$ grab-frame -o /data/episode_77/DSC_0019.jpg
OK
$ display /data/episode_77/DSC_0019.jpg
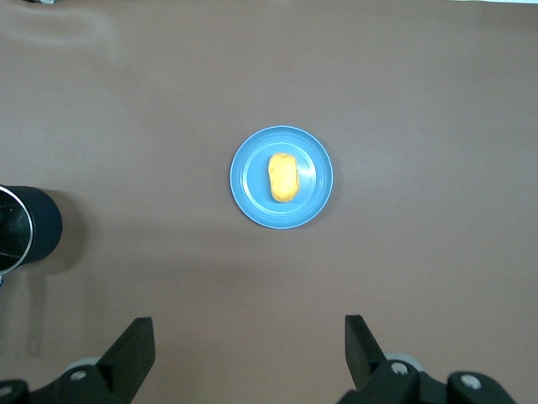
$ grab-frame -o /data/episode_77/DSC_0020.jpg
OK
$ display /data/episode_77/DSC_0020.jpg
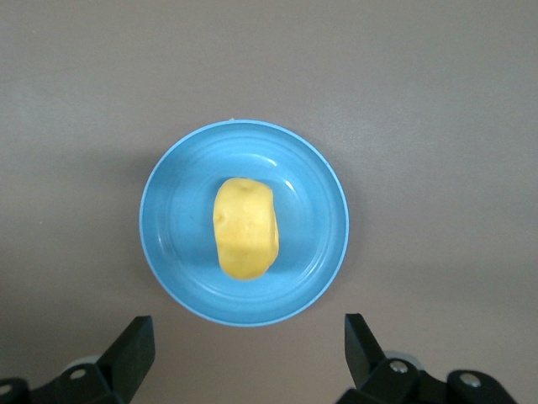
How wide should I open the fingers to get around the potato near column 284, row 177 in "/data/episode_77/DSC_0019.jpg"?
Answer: 54 mm
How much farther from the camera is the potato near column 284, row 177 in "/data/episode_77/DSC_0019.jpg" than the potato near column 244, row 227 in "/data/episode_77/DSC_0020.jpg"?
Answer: 319 mm
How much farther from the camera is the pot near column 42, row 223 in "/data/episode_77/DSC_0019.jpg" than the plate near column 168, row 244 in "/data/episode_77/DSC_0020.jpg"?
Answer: 289 mm
